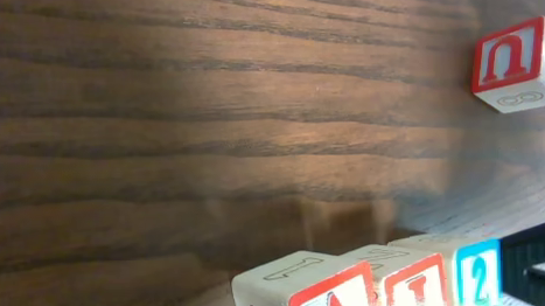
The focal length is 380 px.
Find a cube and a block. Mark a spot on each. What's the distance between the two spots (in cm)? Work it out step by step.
Cube: pixel (412, 285), depth ≈ 11.3 cm
Block: pixel (523, 53), depth ≈ 16.7 cm
Gap in the image plane ≈ 11.7 cm
Depth gap = 16.7 - 11.3 = 5.4 cm
Distance = sqrt(gap in the image plane^2 + depth gap^2) = sqrt(11.7^2 + 5.4^2) = 12.9 cm
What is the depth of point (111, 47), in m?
0.098
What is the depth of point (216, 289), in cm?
11.5
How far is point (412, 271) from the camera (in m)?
0.113
